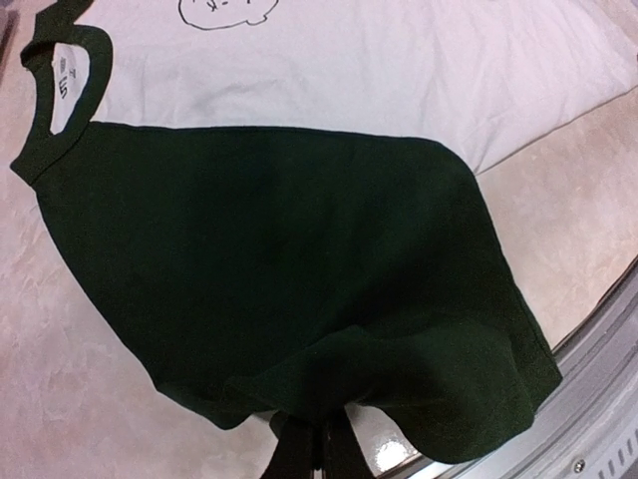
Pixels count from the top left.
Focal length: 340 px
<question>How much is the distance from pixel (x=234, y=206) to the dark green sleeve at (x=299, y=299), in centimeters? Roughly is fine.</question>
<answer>6 cm or so.</answer>
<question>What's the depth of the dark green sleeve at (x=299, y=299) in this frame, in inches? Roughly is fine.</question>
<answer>Maybe 7 in.</answer>
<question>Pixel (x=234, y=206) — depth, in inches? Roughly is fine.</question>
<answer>I'd say 7 in.</answer>
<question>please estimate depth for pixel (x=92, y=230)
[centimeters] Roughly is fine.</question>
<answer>I'd estimate 19 cm.</answer>
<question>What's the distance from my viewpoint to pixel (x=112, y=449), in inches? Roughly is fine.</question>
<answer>Looks like 6 in.</answer>
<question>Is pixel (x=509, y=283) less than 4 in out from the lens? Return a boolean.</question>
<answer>False</answer>
